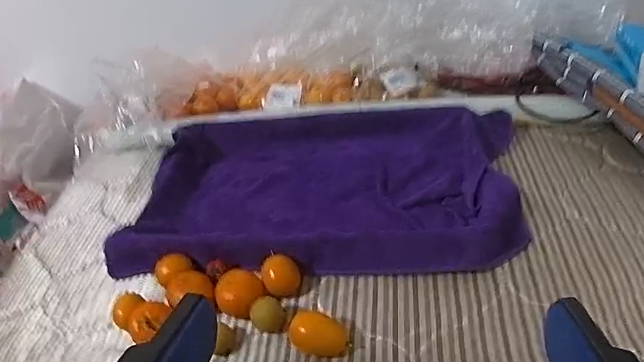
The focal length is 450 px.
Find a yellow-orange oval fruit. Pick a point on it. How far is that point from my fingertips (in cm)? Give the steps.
Where the fingertips would meet: pixel (383, 301), depth ≈ 12.9 cm
Yellow-orange oval fruit: pixel (316, 332), depth ≈ 29.7 cm
Ahead = object depth − fingertip depth = 29.7 − 12.9 = 16.8 cm
Right of the fingertips ≈ -4.5 cm
Down from the fingertips ≈ 7.1 cm
Distance = √(ahead² + right² + down²) = √(16.8² + (-4.5)² + 7.1²) = 18.8 cm
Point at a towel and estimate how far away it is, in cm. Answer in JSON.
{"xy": [393, 190], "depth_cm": 44.0}
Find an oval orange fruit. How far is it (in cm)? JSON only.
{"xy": [238, 286], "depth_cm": 33.0}
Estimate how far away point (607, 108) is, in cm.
44.6
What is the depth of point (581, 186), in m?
0.42
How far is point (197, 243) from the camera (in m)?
0.36
